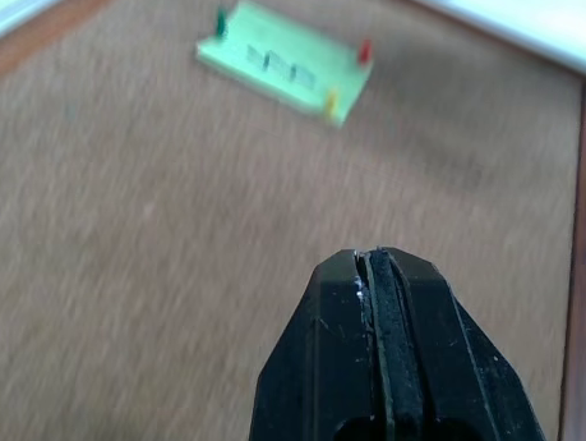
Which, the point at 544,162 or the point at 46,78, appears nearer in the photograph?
the point at 46,78

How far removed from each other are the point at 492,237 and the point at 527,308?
0.036 metres

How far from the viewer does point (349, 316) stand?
2.70 inches

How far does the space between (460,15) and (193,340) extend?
0.967ft

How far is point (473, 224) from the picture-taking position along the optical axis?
0.225m

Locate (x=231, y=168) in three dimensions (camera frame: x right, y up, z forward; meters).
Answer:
(-0.026, 0.023, 0.220)

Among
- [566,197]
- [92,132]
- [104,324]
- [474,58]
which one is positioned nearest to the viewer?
[104,324]

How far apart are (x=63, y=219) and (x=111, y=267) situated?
2.8cm

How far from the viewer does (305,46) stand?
28.8 cm

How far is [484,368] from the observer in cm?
6.4

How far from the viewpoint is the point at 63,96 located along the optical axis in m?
0.228

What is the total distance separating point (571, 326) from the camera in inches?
7.89

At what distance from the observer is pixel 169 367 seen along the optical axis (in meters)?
0.162

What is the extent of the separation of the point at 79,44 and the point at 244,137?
3.89 inches

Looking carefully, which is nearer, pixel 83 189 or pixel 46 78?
pixel 83 189

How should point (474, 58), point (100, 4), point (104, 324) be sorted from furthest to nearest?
point (474, 58), point (100, 4), point (104, 324)

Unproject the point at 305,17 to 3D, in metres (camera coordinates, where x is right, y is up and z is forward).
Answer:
(0.008, 0.125, 0.308)

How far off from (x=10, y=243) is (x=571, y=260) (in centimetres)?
23.1

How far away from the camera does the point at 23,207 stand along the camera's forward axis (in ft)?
0.621

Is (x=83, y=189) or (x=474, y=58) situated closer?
(x=83, y=189)

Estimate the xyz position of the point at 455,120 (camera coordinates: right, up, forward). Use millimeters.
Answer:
(89, 55, 271)

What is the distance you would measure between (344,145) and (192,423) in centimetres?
14.3

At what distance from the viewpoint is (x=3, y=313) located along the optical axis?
0.537 feet
